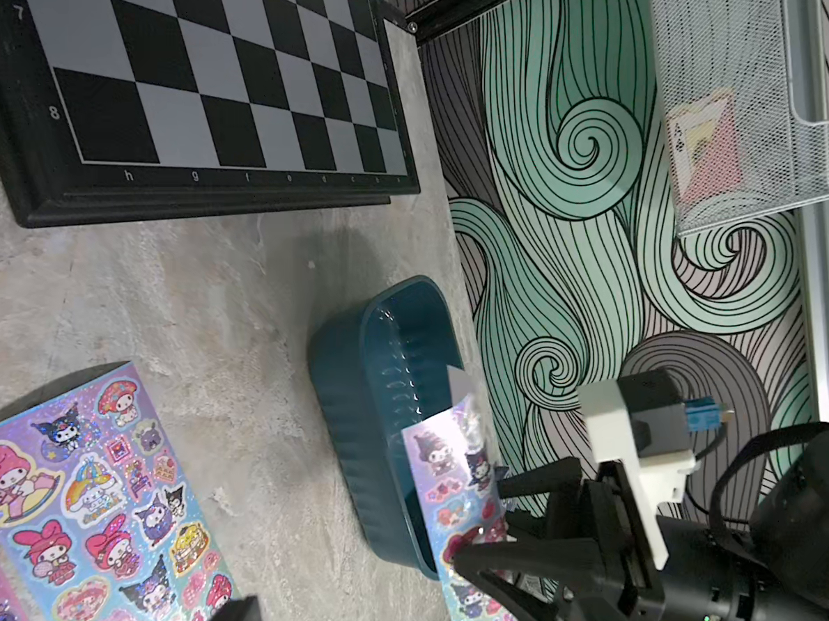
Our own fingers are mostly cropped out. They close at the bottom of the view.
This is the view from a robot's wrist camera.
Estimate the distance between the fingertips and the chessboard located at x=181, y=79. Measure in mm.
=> 299 mm
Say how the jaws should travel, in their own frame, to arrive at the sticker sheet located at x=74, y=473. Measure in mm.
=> left by 173 mm / down by 71 mm / forward by 123 mm
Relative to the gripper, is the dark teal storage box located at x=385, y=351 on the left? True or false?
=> true
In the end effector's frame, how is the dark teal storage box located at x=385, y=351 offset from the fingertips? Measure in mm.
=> left by 31 mm / down by 128 mm / forward by 359 mm
